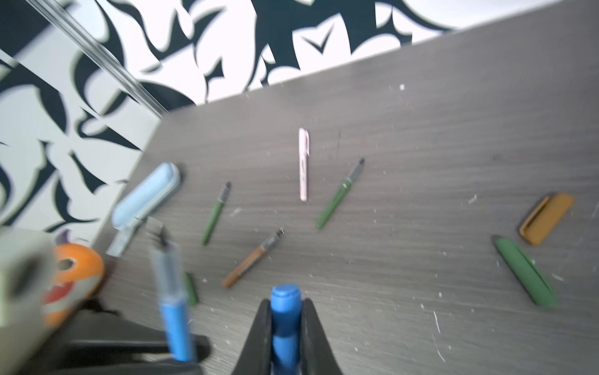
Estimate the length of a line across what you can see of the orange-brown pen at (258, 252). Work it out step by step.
Real size: about 12.4 cm
Endpoints: (223, 287), (284, 228)
Apparent size = sqrt((284 - 223)^2 + (287 - 228)^2) = 85 px
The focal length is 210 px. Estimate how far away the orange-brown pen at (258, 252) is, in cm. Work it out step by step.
Distance from the camera = focal length * real size / apparent size = 210 * 12.4 / 85 = 30.6 cm
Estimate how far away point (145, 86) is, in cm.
68.1
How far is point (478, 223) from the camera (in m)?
0.23
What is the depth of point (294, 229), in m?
0.32
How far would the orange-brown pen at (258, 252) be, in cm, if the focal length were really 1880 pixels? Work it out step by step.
Distance from the camera = focal length * real size / apparent size = 1880 * 12.4 / 85 = 274.3 cm
